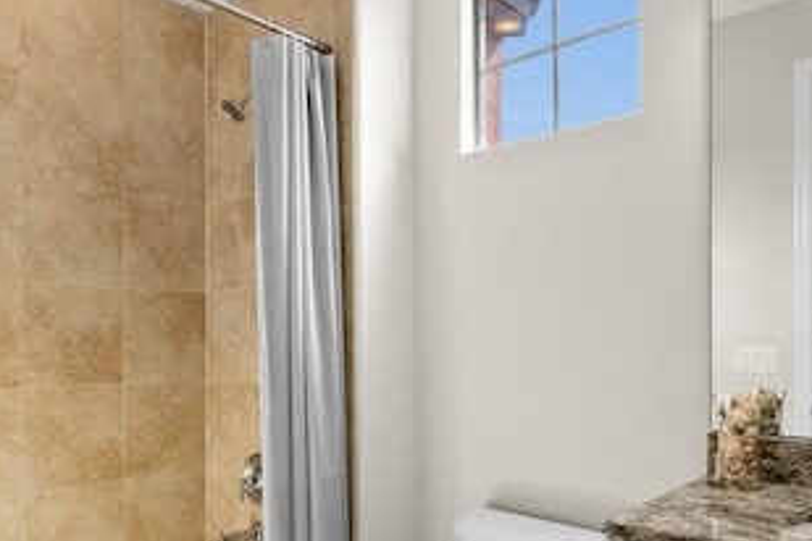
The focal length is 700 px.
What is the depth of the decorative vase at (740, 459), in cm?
146.0
